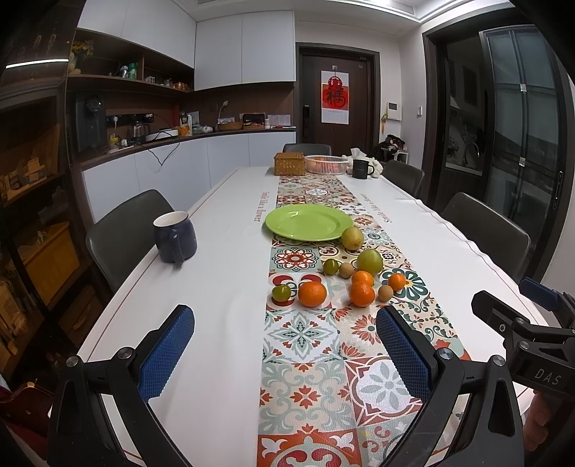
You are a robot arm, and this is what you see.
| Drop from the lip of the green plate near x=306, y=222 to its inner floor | 16 millimetres |
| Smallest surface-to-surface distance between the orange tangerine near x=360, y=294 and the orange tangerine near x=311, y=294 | 35 millimetres |
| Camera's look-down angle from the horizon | 27° |
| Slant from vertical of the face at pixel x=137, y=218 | 35° |
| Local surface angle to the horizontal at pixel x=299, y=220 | 5° |
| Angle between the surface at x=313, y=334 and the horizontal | 0° |
